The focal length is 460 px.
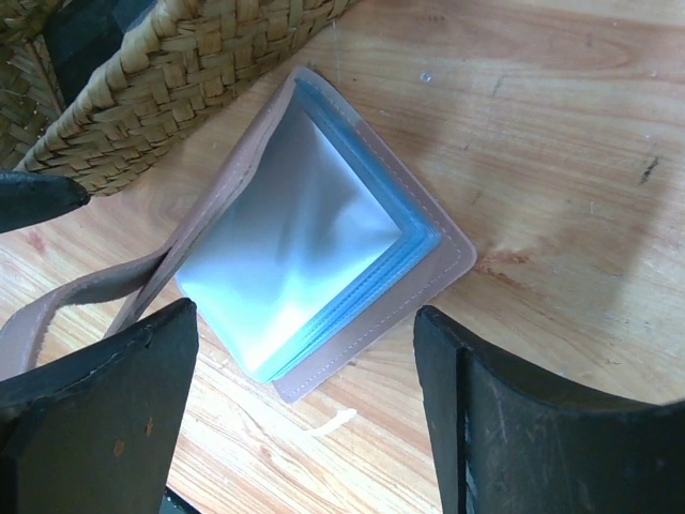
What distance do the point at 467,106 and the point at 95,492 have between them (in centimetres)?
13.1

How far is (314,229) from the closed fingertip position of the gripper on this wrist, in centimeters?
2.8

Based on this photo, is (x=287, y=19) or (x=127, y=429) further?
(x=287, y=19)

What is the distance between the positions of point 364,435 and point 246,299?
7.3 cm

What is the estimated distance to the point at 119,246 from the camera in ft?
0.76

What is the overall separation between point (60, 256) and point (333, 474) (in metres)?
0.20

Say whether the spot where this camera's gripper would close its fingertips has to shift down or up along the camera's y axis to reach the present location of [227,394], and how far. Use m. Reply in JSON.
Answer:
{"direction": "down", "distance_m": 0.049}

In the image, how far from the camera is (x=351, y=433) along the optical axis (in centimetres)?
18.9

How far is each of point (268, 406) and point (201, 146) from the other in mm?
119

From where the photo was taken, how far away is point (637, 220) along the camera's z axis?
0.12m

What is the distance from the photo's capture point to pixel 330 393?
18.9 cm

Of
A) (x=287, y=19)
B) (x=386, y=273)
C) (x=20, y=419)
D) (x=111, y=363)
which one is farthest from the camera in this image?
(x=386, y=273)

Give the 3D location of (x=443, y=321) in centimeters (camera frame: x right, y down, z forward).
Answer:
(2.7, 1.7, 12.3)

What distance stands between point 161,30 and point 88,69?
4.53 inches

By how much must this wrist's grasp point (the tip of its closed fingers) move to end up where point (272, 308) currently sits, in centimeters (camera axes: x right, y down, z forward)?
(-1.4, 0.3, 2.5)

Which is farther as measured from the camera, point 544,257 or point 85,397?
point 544,257

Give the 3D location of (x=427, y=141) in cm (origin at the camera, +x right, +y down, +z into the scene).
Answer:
(2.6, -3.6, 14.3)

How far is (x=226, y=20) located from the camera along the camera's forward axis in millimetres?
113

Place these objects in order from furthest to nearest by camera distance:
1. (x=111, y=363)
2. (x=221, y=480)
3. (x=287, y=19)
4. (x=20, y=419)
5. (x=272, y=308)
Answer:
(x=221, y=480), (x=272, y=308), (x=287, y=19), (x=111, y=363), (x=20, y=419)

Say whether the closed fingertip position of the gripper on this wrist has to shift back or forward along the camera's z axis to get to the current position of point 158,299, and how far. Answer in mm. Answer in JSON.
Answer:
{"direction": "forward", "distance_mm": 76}

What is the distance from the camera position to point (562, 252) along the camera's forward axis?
13.4cm

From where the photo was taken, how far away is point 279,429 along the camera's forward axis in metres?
0.21

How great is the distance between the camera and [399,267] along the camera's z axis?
14.8 cm

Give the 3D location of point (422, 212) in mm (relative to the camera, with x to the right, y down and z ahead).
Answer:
(25, -14, 146)

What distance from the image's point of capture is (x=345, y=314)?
16.3 cm

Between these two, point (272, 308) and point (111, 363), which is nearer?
point (111, 363)

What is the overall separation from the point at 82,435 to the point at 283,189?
102mm
